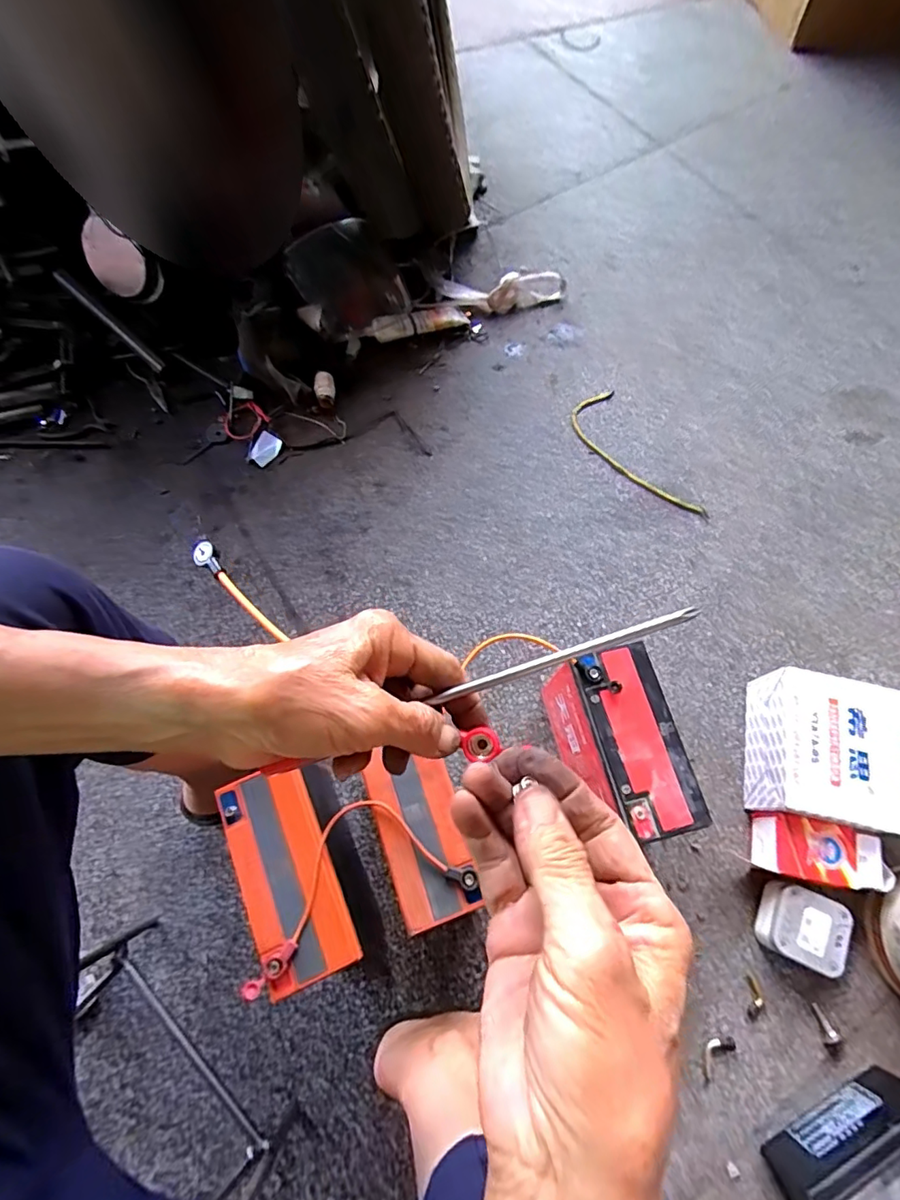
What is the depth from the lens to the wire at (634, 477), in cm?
82.8
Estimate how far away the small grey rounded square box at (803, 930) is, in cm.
57.8
